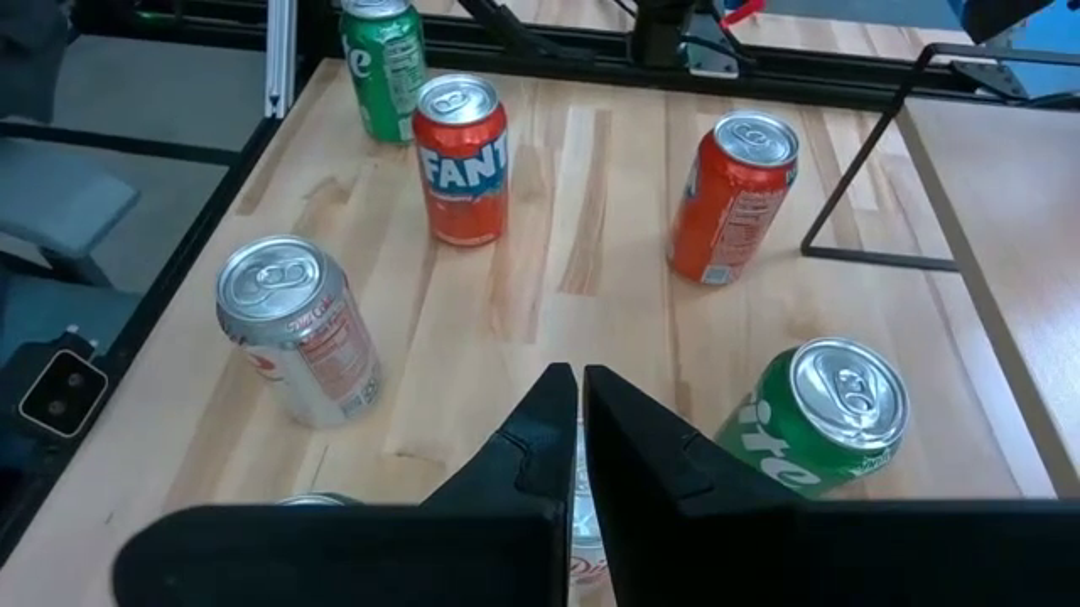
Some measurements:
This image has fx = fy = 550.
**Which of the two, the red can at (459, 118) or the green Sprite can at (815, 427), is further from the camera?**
The red can.

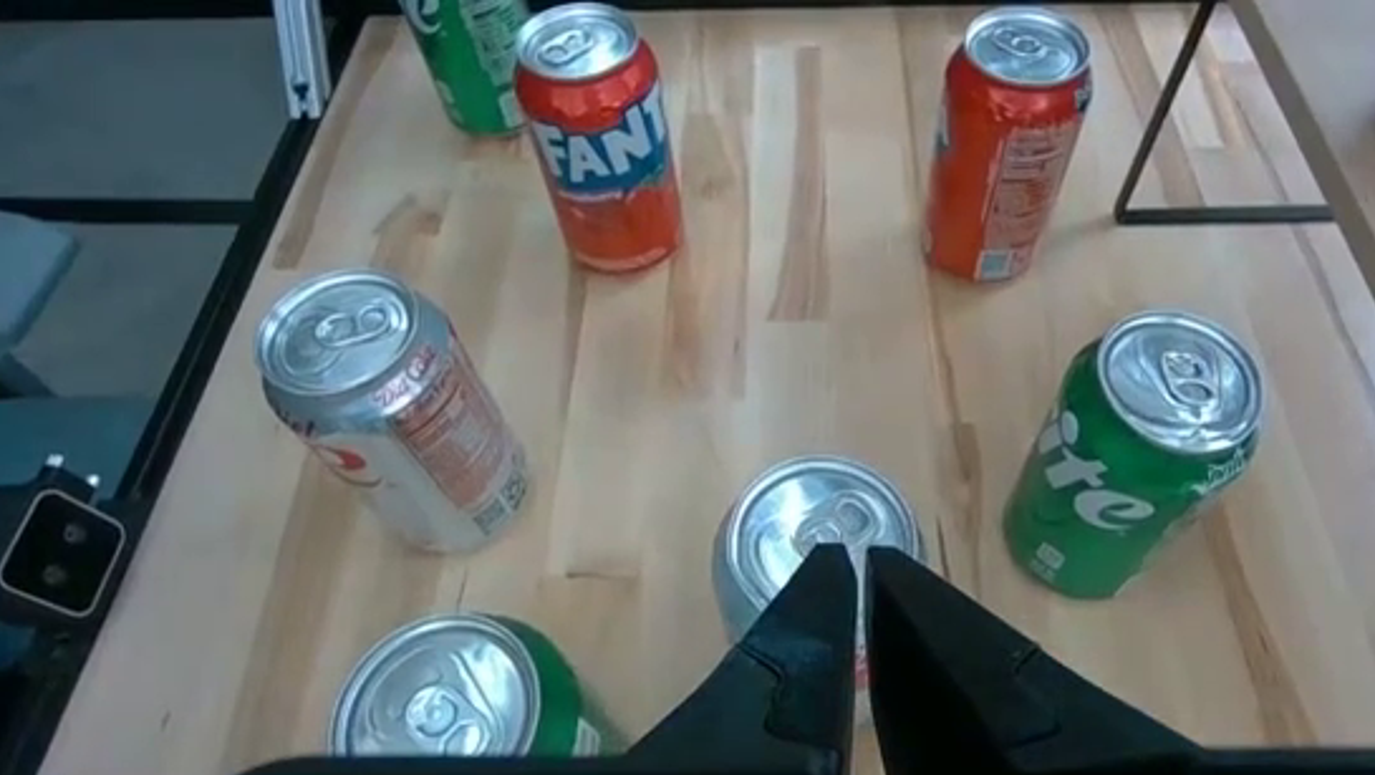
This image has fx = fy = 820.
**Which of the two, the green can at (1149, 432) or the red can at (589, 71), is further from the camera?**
The red can.

